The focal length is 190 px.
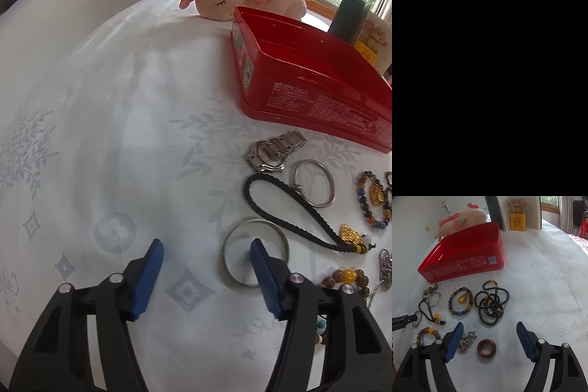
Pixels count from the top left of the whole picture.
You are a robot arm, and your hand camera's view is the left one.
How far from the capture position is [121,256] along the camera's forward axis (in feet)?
0.396

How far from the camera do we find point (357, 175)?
0.142 meters

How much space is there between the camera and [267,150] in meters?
0.138

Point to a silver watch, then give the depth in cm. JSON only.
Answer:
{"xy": [273, 149], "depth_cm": 13.6}

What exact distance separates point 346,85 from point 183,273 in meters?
0.199

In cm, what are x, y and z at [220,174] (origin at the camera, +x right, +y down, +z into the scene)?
(1.9, -1.7, 14.1)

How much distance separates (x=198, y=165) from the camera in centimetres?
14.3

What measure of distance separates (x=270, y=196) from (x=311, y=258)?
0.060 metres

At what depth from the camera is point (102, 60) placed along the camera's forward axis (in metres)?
0.215

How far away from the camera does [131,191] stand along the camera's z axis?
0.137 meters

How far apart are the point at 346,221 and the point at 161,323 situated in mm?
174

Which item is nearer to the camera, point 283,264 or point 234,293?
point 283,264

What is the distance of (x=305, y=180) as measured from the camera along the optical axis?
0.139 metres

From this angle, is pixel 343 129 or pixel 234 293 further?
pixel 343 129

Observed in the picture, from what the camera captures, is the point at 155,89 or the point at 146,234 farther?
the point at 155,89

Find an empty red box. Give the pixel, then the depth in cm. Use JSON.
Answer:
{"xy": [312, 91], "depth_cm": 11.4}

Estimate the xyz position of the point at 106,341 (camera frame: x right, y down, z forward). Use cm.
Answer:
(-3.1, 4.9, 4.3)

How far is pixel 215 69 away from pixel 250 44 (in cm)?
7.6

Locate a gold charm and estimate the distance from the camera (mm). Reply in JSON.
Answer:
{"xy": [350, 235], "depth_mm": 118}

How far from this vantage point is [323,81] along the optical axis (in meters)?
0.102

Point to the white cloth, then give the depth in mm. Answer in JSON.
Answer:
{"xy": [86, 151], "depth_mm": 152}
